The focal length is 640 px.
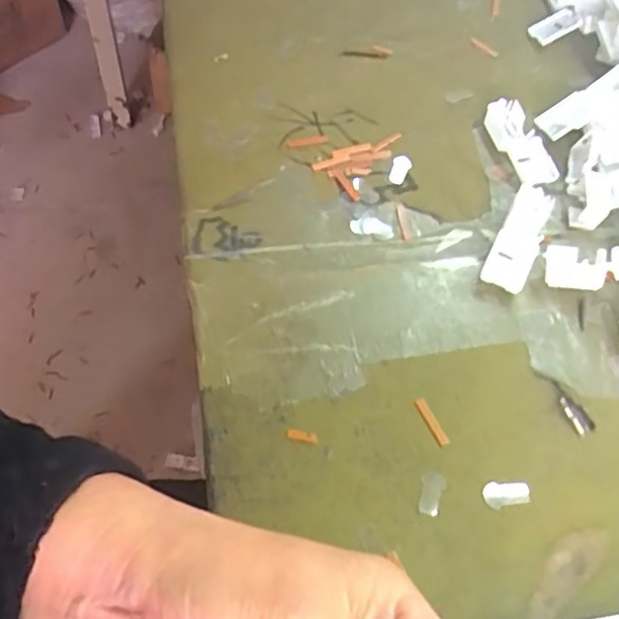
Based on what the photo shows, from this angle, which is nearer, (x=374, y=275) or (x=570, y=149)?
(x=374, y=275)

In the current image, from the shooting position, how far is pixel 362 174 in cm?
33.6

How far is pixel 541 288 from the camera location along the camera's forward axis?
300mm

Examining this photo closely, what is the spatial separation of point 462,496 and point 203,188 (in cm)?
18.9

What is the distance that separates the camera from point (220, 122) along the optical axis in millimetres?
343

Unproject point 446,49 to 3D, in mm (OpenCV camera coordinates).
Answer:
(85, -162, 399)

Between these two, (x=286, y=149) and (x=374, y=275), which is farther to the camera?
(x=286, y=149)

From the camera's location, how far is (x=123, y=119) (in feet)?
4.490

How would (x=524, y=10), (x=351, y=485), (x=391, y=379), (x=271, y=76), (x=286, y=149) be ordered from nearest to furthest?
(x=351, y=485) < (x=391, y=379) < (x=286, y=149) < (x=271, y=76) < (x=524, y=10)

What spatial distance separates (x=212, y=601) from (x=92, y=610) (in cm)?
4.9

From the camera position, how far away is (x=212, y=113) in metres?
0.345

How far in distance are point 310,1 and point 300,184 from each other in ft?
0.528

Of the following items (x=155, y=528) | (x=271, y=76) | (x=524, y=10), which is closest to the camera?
(x=155, y=528)

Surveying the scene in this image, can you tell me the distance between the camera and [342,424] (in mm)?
263

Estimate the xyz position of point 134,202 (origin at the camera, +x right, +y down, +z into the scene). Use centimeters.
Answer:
(-36.0, -21.9, 131.6)

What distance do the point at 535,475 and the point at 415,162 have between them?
173 millimetres

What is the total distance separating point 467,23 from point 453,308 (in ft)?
0.717

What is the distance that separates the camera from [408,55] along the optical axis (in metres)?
0.393

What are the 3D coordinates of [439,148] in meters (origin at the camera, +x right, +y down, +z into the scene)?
(0.071, -0.088, 0.350)

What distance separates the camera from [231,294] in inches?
11.37

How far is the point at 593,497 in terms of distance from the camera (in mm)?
251

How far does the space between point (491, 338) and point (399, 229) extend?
7.1cm

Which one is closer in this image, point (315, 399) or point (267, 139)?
point (315, 399)
